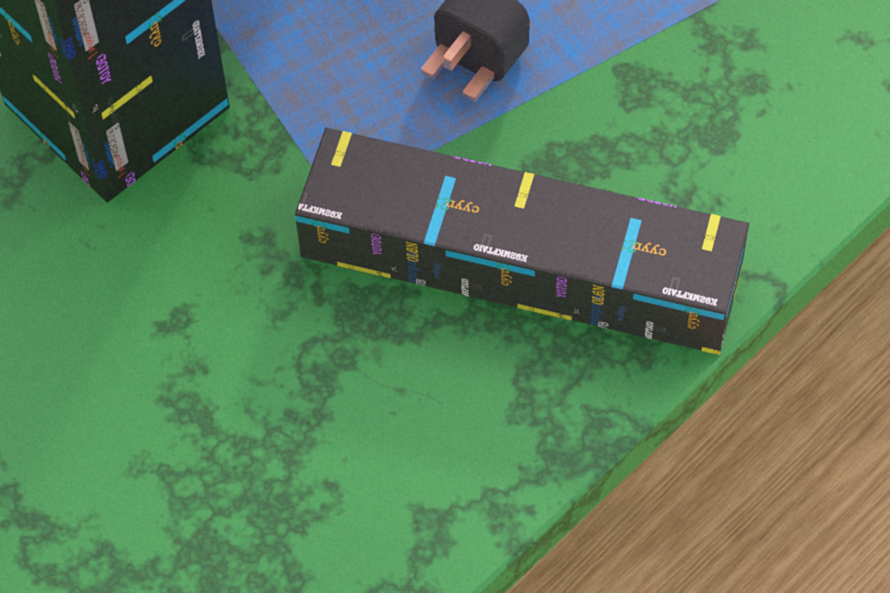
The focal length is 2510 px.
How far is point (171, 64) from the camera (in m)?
1.048
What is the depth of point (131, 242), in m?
1.077
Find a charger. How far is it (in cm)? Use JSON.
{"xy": [478, 40], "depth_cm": 108.9}
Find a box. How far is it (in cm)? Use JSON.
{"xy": [521, 240], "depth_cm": 102.9}
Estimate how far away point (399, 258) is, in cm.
104.7
